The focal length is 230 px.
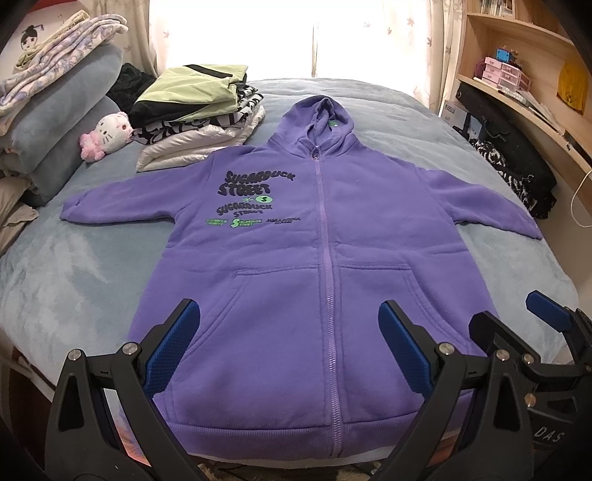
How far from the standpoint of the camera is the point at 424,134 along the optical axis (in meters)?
0.763

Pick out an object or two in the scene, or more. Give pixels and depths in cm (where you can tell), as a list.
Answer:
- light-green garment (192, 111): 43.9 cm
- grey-blue plush bedspread (74, 281)
- large purple zip-front fleece hoodie (318, 266): 30.8 cm

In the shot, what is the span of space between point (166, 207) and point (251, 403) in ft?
1.209

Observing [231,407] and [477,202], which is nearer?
[231,407]

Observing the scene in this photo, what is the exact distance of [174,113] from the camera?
429mm

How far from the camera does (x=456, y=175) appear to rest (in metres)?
0.555

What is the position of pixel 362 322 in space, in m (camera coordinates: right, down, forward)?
(0.081, 0.104, 0.251)

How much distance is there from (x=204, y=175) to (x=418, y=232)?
1.487 ft

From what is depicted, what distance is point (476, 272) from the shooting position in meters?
0.303

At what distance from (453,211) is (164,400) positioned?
61.4cm

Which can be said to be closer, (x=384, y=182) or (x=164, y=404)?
(x=164, y=404)

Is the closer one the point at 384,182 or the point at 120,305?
the point at 120,305

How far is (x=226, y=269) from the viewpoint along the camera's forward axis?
300 millimetres

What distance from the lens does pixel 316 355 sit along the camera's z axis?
0.737 ft

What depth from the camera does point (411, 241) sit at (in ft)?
1.160

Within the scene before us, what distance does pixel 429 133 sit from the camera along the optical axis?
0.781 meters

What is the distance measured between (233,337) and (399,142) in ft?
2.425

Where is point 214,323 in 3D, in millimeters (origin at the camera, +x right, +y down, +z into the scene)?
(-96, 104, 244)
